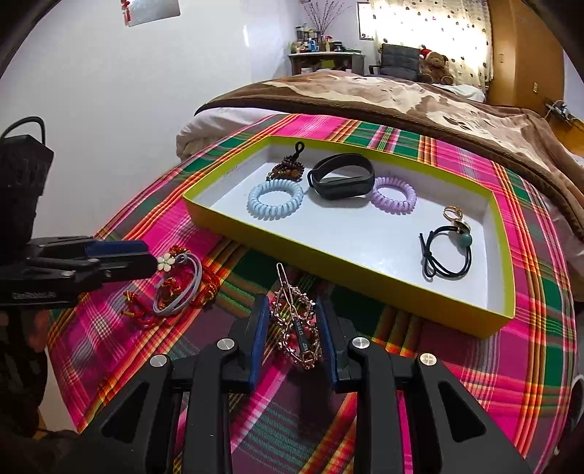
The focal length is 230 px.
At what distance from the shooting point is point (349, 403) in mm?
98

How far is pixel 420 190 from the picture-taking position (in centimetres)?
20.5

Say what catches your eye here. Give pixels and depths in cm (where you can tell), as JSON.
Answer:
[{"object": "ring", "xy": [453, 213]}, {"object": "blue coil tie", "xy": [276, 199]}, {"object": "grey flower bracelet", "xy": [179, 288]}, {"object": "yellow-walled tray", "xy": [347, 268], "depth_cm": 12.8}, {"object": "purple coil tie", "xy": [393, 194]}, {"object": "black hair tie", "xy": [447, 252]}]

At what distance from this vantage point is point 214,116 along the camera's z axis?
0.620m

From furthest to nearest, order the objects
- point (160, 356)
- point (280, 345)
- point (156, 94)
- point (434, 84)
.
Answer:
point (434, 84) → point (156, 94) → point (280, 345) → point (160, 356)

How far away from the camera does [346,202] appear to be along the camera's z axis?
20.5 cm

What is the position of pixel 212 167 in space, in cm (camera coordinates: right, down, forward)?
(-11.0, -11.0, 29.3)

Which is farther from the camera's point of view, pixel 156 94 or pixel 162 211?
pixel 156 94

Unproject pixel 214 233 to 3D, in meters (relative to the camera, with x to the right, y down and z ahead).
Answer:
(-0.070, -0.011, 0.200)

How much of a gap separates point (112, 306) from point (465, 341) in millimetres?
283

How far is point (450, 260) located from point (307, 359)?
136 mm

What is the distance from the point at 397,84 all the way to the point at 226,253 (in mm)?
1533

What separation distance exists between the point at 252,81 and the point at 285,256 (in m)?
2.075

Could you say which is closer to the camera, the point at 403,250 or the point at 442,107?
the point at 403,250

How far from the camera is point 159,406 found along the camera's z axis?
0.149 ft

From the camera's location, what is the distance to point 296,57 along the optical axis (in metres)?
1.834

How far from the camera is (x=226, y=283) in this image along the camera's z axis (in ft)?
0.533

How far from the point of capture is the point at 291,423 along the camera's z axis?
0.094 metres
